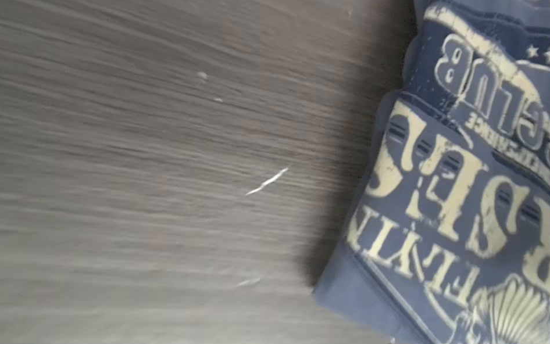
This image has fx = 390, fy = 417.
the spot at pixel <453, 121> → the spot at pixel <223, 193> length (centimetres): 11
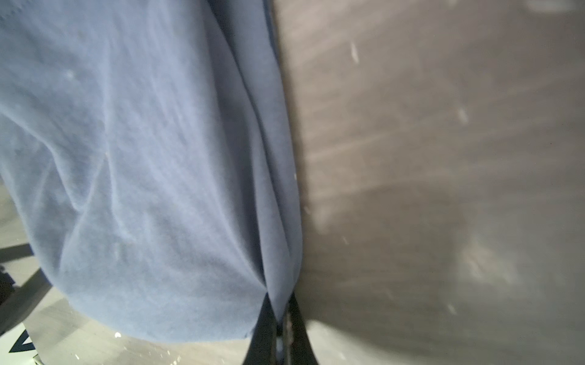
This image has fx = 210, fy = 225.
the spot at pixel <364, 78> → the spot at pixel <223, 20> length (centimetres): 5
